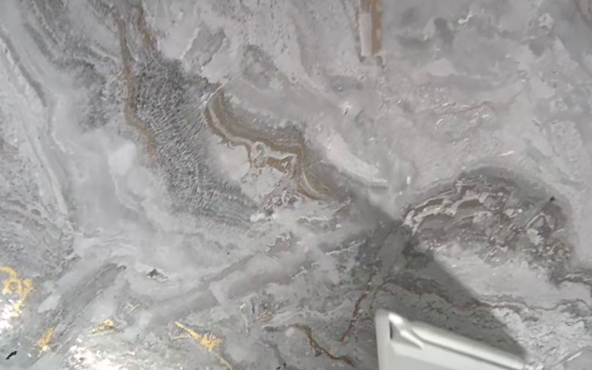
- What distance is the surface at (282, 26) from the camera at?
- 0.222 metres
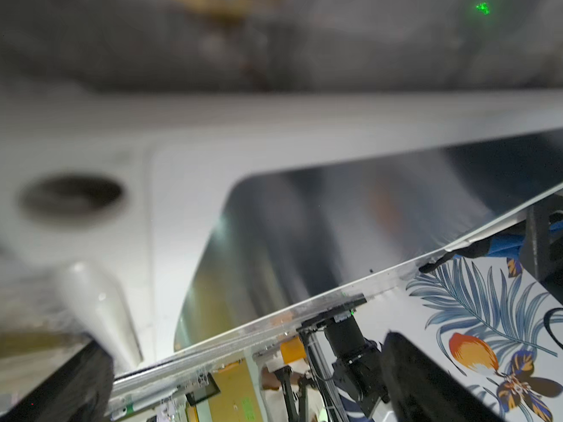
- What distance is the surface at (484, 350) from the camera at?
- 0.749 metres
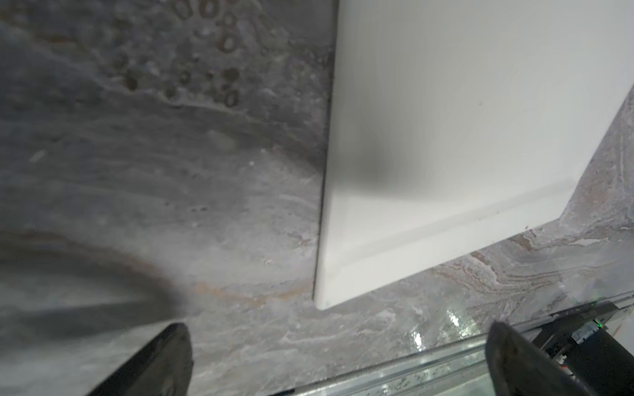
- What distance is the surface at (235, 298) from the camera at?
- 0.116 metres
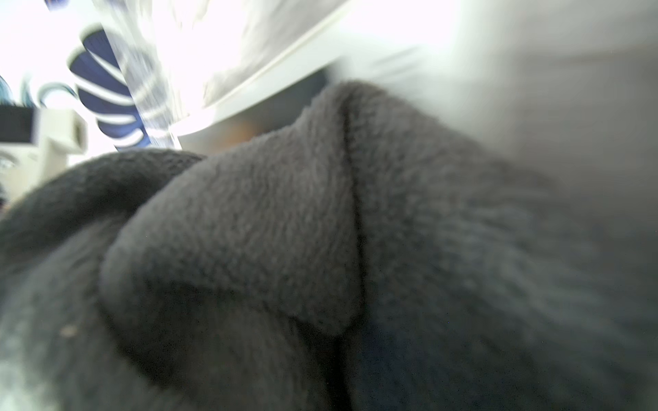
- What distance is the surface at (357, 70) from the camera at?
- 0.061 metres
